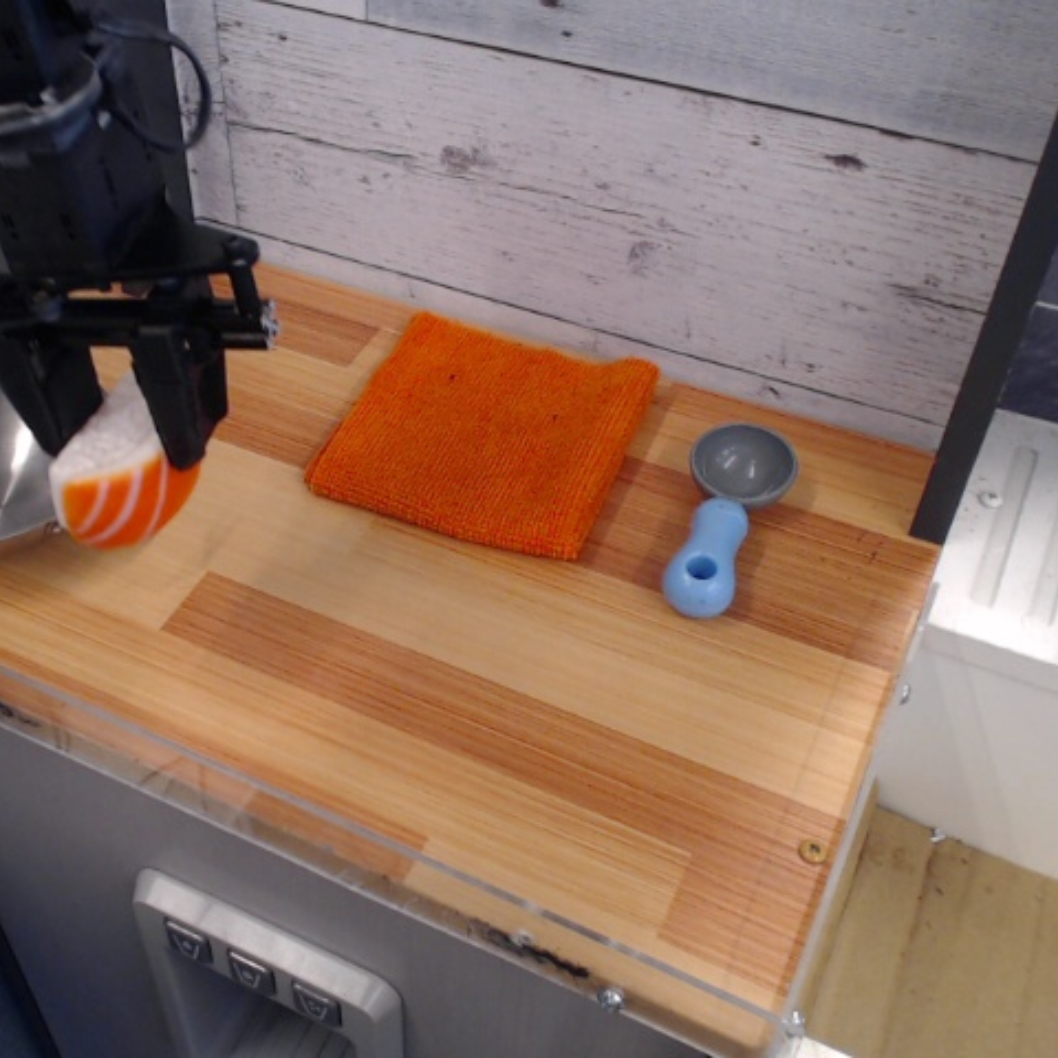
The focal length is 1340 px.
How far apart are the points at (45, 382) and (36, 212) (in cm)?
5.8
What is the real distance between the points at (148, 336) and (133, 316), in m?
0.01
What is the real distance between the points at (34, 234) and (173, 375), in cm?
5.0
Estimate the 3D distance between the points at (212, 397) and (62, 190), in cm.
8.2
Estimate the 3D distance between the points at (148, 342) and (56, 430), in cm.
5.1
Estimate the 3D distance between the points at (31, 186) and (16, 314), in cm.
4.9
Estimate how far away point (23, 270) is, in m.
0.35
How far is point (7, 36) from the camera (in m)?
0.30
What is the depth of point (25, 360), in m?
0.37
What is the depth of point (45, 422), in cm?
38.2
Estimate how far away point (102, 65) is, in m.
0.33
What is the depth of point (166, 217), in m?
0.36
